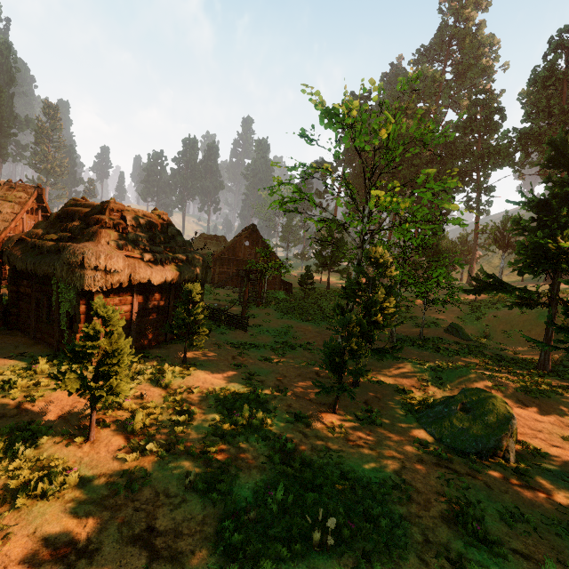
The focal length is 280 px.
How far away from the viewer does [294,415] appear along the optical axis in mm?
9625

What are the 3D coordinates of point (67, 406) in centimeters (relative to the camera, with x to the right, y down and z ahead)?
(-649, 365, 850)

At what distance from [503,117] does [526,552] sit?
175ft

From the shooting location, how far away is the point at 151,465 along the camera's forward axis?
6.85m

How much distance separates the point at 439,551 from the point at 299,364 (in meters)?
9.25

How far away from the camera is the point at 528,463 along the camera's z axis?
8.65 meters

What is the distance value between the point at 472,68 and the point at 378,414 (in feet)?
235

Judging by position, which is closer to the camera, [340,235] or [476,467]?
[476,467]

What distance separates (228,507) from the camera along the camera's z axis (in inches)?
234

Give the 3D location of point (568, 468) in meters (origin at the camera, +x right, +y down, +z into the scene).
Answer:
(8.49, 5.52, 8.51)

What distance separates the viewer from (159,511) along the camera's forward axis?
574 cm

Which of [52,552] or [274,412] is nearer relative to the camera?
[52,552]

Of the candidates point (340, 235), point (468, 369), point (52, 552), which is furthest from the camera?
point (340, 235)

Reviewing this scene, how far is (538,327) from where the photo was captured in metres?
22.4

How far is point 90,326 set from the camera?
669 cm

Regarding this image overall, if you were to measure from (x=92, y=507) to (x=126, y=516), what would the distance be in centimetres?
76

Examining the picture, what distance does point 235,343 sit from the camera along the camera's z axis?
16.6 metres

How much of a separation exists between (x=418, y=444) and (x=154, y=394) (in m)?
8.84

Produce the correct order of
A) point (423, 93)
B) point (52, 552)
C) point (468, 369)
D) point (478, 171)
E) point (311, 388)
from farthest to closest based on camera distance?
point (423, 93)
point (478, 171)
point (468, 369)
point (311, 388)
point (52, 552)

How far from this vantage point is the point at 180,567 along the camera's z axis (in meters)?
4.80

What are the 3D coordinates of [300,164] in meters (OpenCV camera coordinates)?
(0.82, -6.32, 14.91)

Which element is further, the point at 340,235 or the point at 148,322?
the point at 340,235

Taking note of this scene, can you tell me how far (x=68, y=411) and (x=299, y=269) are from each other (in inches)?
2344
